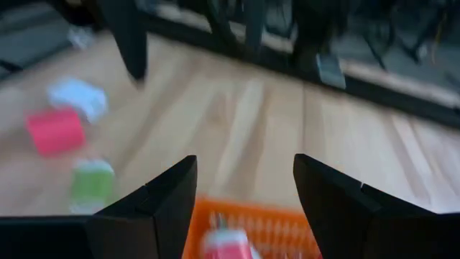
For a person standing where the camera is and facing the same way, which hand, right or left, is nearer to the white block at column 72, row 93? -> Left
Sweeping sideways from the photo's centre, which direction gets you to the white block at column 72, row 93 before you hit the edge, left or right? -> Left
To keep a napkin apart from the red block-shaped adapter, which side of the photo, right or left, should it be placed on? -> Right
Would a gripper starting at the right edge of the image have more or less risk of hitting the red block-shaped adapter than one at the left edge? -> Less
